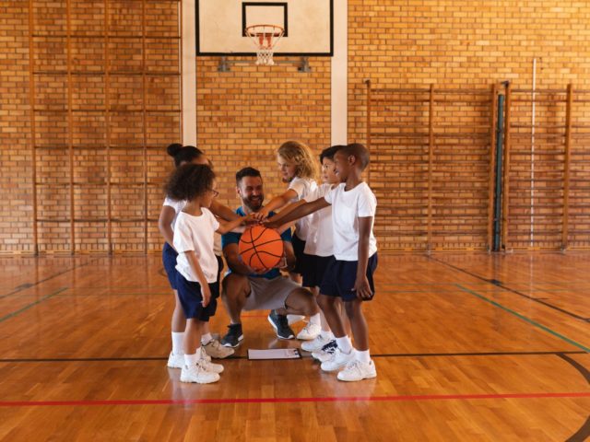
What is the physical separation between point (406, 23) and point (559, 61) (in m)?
2.68

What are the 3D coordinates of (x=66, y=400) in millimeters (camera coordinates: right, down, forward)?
(-1159, 911, 2871)

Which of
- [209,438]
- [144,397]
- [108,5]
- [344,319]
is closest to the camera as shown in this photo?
[209,438]

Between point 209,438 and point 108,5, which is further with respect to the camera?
point 108,5

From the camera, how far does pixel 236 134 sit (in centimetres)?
938

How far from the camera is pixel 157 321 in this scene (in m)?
4.65

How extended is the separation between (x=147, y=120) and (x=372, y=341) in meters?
6.56

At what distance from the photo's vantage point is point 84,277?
6953 millimetres

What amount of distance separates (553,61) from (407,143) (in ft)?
9.27

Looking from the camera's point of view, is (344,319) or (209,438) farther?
(344,319)

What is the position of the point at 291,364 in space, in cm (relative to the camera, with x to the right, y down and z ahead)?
(-2, 88, 349)

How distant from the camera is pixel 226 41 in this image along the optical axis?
30.2 feet

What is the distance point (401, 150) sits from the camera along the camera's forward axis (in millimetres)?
9531

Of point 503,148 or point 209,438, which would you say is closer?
point 209,438

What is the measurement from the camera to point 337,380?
3148 mm

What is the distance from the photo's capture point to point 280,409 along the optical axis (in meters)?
2.74

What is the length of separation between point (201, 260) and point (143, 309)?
2.26 m

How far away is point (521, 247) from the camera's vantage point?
9648 mm

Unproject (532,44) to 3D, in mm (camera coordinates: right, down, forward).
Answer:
(4000, -2975, 9523)

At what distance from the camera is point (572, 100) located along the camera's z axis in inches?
372

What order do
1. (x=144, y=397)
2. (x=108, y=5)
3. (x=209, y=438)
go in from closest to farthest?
(x=209, y=438), (x=144, y=397), (x=108, y=5)

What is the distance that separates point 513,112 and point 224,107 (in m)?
4.89

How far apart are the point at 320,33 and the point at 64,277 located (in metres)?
5.52
